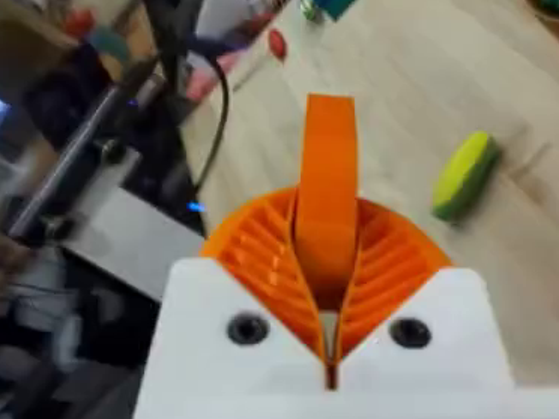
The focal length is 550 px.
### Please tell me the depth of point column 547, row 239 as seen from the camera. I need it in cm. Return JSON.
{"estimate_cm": 43.1}

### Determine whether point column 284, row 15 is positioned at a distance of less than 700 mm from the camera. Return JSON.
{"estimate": false}

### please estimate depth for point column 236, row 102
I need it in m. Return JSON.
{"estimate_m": 0.923}

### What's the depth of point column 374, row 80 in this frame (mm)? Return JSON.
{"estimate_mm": 678}

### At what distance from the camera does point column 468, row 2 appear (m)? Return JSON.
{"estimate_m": 0.611}

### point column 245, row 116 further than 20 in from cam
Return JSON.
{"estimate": true}

